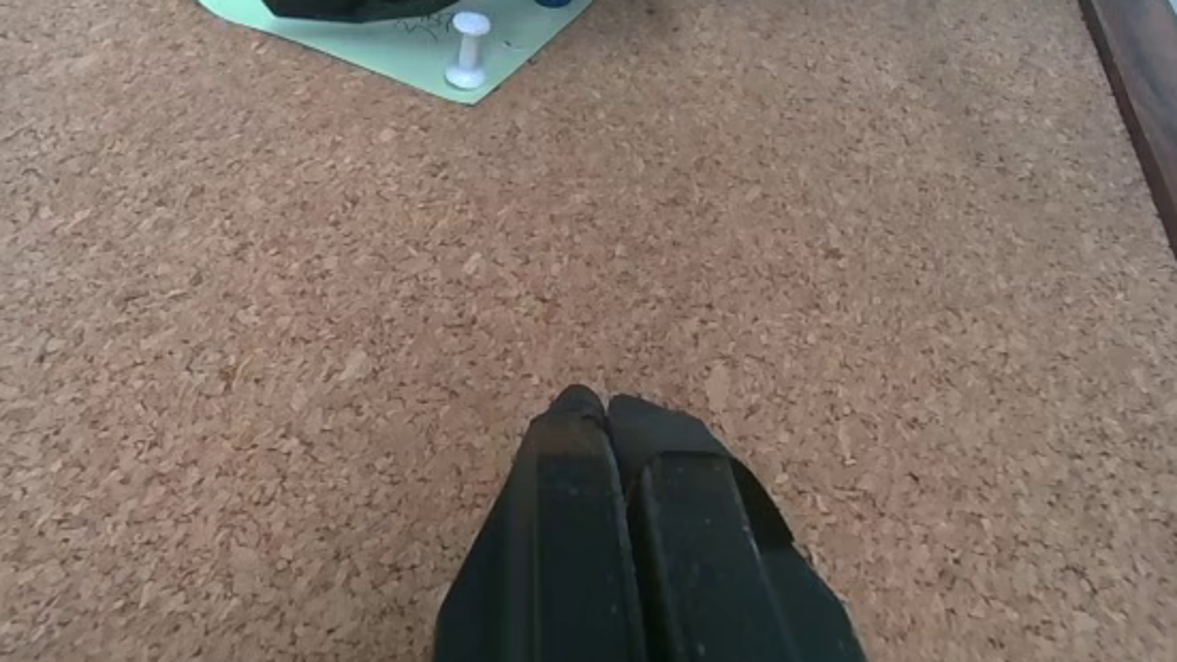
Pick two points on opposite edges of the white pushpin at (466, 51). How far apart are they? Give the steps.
Actual span: about 1.4 cm
Edge pixels: (464, 88), (470, 12)
Apparent span = sqrt((470 - 464)^2 + (88 - 12)^2) = 76 px
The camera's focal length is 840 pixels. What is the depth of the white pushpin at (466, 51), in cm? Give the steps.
Depth = focal length * actual span / apparent span = 840 * 1.4 / 76 = 15.5 cm
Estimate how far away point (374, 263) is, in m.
0.126
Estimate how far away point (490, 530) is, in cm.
7.8
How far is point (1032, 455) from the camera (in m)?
0.108
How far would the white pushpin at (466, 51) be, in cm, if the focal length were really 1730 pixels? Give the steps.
Depth = focal length * actual span / apparent span = 1730 * 1.4 / 76 = 31.9 cm
